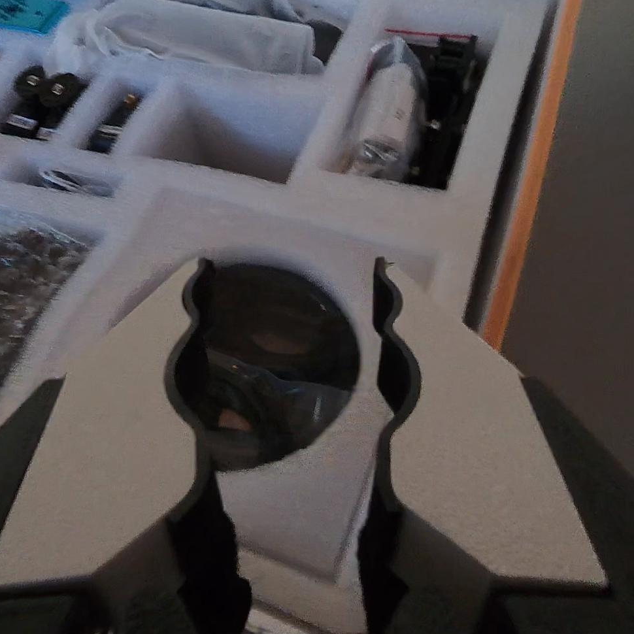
How much more distant from the viewpoint is pixel (248, 21) than the round foam well located at (270, 368)? Round it.
Answer:
~6 cm.
What's the length of the vector from pixel (315, 131) to the round foam well located at (270, 368)? Round it.
Answer:
~10 cm.
Measured from the camera, is pixel (525, 199) farther than pixel (365, 546)? (yes/no)
Answer:
Yes.
